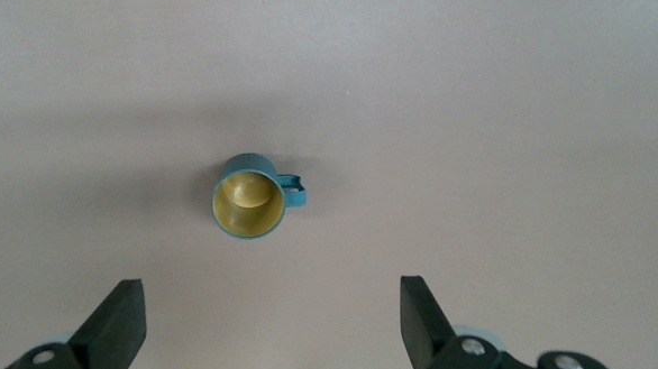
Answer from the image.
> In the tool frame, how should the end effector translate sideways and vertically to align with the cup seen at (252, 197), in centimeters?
The gripper should go 5.0 centimeters to the left and 7.9 centimeters down.
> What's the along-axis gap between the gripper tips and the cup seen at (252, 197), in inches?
About 15.6 inches along the axis.
